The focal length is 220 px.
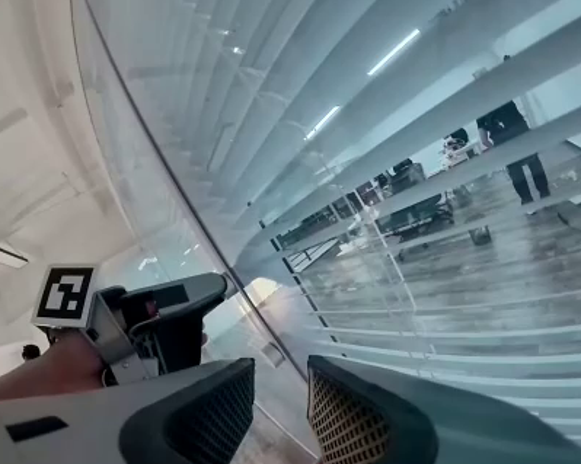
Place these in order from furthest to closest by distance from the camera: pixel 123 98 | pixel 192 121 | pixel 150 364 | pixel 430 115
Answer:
pixel 123 98
pixel 192 121
pixel 150 364
pixel 430 115

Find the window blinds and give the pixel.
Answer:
[516, 246]

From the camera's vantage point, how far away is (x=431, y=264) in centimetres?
10.4

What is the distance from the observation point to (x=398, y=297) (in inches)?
5.03

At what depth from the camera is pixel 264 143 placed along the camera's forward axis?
0.152m

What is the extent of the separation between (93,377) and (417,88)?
1.001ft

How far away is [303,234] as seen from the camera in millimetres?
169

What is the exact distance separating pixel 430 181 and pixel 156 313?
0.764 feet

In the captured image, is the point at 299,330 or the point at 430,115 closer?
the point at 430,115

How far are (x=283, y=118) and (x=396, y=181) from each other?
77 millimetres

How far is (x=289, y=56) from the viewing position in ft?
0.347

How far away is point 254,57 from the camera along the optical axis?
0.121 m

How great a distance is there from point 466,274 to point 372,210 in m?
0.059

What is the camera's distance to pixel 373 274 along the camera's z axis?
135mm

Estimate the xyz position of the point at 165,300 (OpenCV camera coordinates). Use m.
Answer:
(-0.122, 0.066, 0.189)

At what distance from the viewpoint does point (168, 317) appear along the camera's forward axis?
0.184 m

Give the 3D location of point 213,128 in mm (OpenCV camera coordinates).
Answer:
(-69, -95, 185)

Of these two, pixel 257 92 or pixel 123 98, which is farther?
pixel 123 98
